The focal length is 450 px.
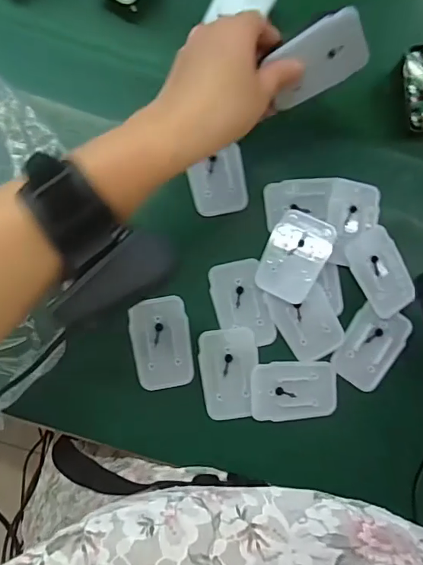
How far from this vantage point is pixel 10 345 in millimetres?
348

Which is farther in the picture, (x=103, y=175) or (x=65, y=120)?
(x=65, y=120)

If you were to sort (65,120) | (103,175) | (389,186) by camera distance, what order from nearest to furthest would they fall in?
(103,175), (65,120), (389,186)

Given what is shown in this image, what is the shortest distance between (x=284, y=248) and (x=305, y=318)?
0.058 m

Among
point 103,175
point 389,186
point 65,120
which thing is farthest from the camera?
point 389,186

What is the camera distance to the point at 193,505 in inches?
8.94

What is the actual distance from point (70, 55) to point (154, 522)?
347 mm

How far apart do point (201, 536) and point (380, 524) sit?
8.9cm

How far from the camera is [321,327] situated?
0.372 metres

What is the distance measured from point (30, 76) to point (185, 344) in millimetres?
252

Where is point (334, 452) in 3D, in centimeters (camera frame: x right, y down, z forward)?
(11.2, 15.5, 43.6)

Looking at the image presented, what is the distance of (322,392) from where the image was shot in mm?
375

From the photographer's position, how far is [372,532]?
229 millimetres

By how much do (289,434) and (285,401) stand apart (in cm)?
9.5

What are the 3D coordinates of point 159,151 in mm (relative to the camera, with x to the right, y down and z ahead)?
(-27, -69, 233)

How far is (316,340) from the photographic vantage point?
374mm

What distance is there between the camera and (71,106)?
36.4 centimetres

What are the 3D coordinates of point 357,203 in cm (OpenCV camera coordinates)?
(12.1, -6.6, 38.0)

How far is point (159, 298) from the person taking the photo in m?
0.365

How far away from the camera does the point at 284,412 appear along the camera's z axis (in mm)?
370

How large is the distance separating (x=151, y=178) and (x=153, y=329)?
0.521 ft

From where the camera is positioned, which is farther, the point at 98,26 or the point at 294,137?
the point at 294,137

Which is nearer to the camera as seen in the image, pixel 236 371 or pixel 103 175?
pixel 103 175
